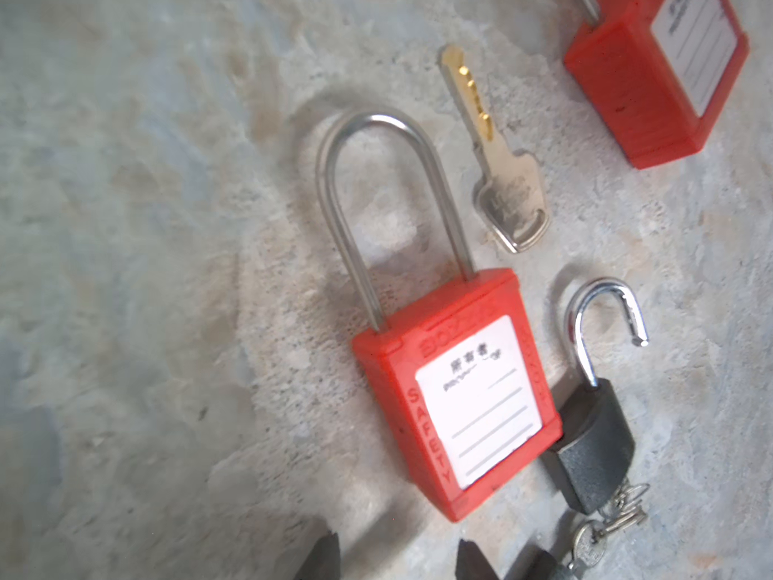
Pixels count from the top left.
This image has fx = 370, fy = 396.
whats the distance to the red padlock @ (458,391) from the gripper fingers 4.4 cm.
